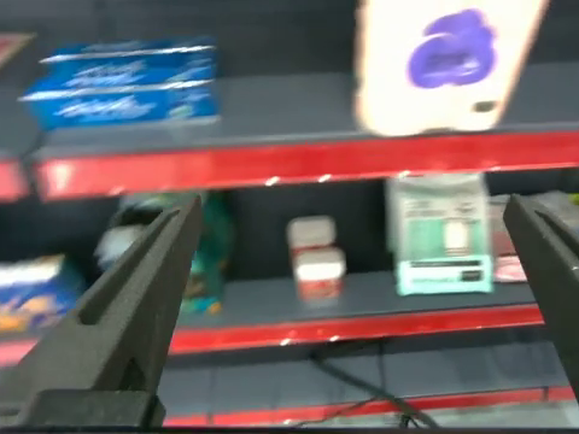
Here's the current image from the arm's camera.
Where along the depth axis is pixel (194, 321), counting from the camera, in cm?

about 70.4 cm

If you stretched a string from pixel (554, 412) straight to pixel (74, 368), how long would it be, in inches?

about 53.1 in

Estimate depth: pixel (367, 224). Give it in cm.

about 83.5 cm

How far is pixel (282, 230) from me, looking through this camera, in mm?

about 827 mm

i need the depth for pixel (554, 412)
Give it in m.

about 1.036 m

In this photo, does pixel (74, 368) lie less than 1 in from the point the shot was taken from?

no

